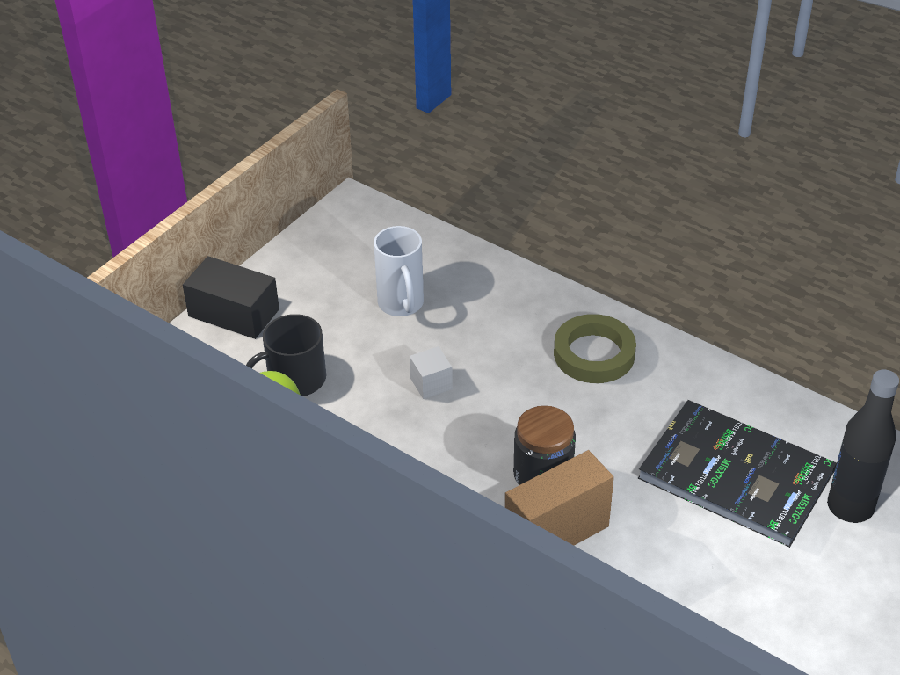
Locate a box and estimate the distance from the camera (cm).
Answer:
(567, 498), 178.6 cm

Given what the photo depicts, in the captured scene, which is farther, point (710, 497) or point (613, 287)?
point (613, 287)

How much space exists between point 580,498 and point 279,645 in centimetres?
42.7

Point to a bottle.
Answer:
[865, 453]

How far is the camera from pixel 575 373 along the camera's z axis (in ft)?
6.750

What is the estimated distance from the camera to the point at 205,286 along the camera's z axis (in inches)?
83.29

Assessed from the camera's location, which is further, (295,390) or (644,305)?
(644,305)

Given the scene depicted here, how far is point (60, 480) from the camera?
1672 mm

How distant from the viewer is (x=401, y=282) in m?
2.113

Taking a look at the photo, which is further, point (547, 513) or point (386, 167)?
point (386, 167)

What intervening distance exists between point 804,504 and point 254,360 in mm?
743

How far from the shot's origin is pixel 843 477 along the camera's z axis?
72.44 inches

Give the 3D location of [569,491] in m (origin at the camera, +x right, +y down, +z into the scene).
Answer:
(0.145, 0.186, 1.794)

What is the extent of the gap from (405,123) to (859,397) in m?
1.293

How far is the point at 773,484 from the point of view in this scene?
190.2 centimetres

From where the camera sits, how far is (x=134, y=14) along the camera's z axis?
2900 millimetres

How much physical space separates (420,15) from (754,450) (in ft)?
5.888

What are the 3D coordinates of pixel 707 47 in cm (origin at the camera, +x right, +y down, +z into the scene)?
(66.0, -74.3, 381.0)

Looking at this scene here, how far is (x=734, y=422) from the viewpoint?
1.979m
